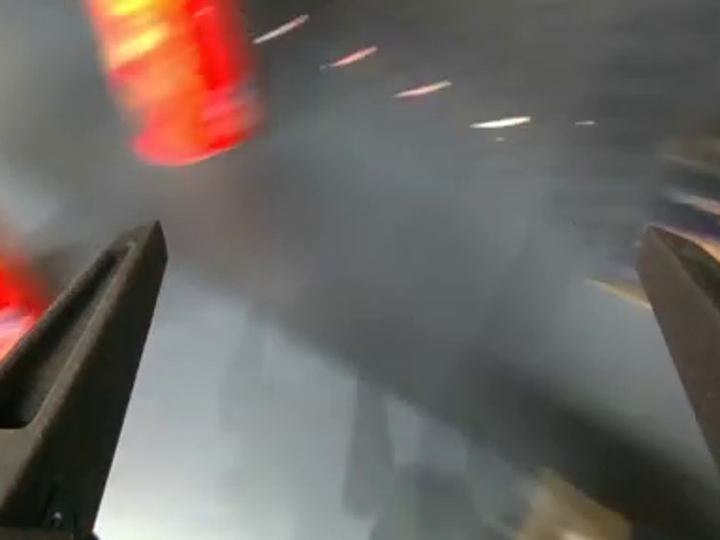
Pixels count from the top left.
(1) closer one? the surface at (273, 407) / the surface at (32, 514)
Solution: surface at (32, 514)
(2) Between the surface at (164, 341) and the surface at (31, 458), what's closest to the camera?
Solution: surface at (31, 458)
(3) How far away from the viewer does the surface at (266, 429) sit, in centimetres?
Solution: 31.0
